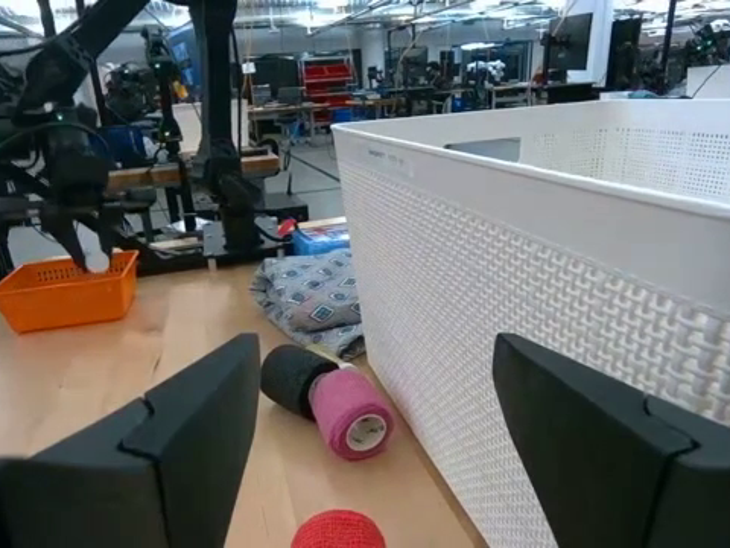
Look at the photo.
### Which lies at a shorter distance from the camera: the point at (x=61, y=216) or the point at (x=622, y=76)? Format: JSON
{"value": "point at (x=61, y=216)"}

### How far is the point at (x=720, y=212) from me, looking through this camera? Report lengths in cm. Format: JSON
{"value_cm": 10.9}

### Find the real distance, not the image one, between the point at (x=622, y=76) and the point at (x=110, y=213). Report lengths in cm. Format: JSON
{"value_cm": 389.6}

### Which would the camera see as farther away: the point at (x=320, y=244) or the point at (x=60, y=423)? Format: JSON
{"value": "point at (x=320, y=244)"}

### What is the distance between the camera and the point at (x=110, y=213)? Report lengths in cm. Format: JSON
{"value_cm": 60.9}

### Please estimate how far the point at (x=61, y=216) lies from the point at (x=320, y=244). Report lengths in cm. Format: JSON
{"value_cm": 32.1}

### depth from camera for the point at (x=534, y=191)
Report lengths in cm. Format: JSON
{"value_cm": 16.7}

